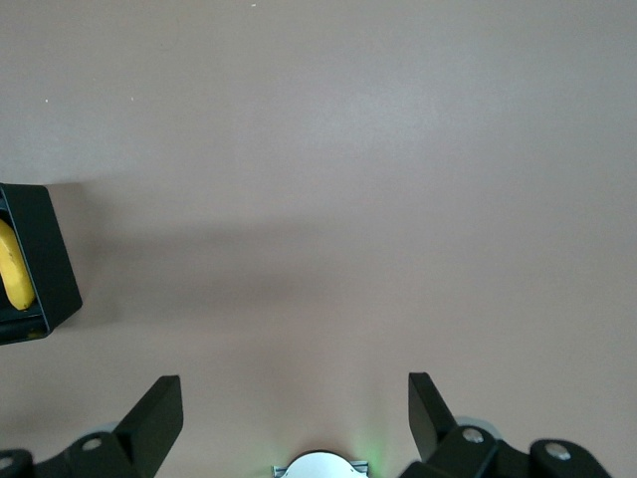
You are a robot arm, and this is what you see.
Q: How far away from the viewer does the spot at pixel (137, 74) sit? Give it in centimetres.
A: Around 60.8 centimetres.
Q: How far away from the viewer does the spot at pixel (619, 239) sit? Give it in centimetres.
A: Around 64.9 centimetres.
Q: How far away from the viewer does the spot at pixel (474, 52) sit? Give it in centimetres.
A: Around 59.4 centimetres.
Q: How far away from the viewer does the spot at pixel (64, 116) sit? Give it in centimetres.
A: Around 62.2 centimetres.
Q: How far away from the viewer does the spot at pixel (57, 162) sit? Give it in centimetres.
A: Around 63.7 centimetres.
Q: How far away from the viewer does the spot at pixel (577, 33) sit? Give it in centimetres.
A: Around 58.7 centimetres.
